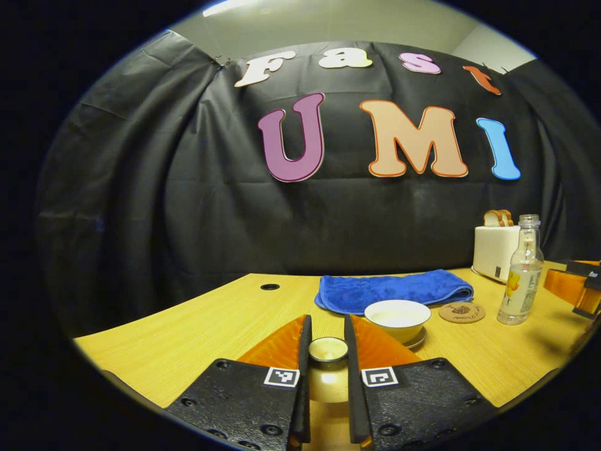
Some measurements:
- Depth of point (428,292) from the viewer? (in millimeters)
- It's about 315 mm away.
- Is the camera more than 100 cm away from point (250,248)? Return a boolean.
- False
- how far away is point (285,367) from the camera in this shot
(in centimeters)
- 7.3 cm or so.
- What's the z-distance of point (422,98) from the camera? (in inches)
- About 18.6 in.
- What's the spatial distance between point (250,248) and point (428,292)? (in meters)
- roughly 0.577 m
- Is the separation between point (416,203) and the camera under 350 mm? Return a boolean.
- False
